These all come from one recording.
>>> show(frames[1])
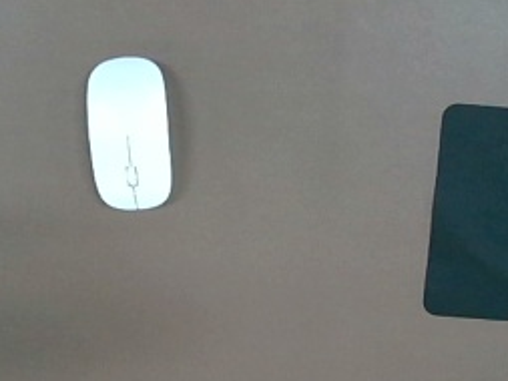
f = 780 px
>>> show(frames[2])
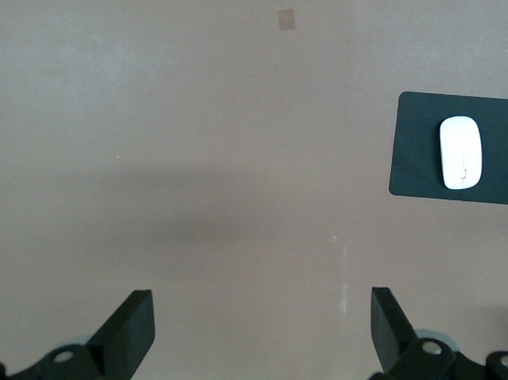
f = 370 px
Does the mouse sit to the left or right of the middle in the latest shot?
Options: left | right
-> right
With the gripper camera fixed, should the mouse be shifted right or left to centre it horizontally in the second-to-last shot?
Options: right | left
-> right
